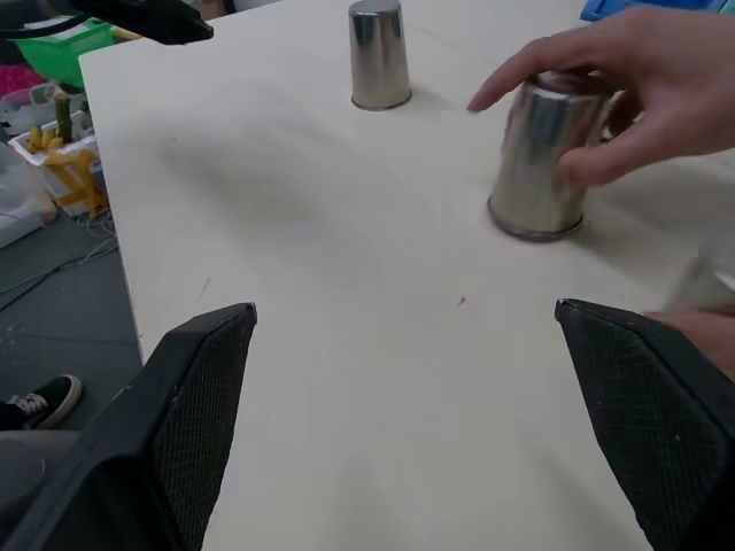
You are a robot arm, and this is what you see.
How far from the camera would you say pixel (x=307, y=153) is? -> Approximately 37.6 centimeters.
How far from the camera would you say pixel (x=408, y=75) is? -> Approximately 42.0 centimeters.
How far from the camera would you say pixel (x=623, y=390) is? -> Approximately 7.9 centimeters.
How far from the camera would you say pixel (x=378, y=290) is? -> Approximately 25.9 centimeters.
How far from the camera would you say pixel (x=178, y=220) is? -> Approximately 33.0 centimeters.
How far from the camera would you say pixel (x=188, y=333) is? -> Approximately 7.9 centimeters.
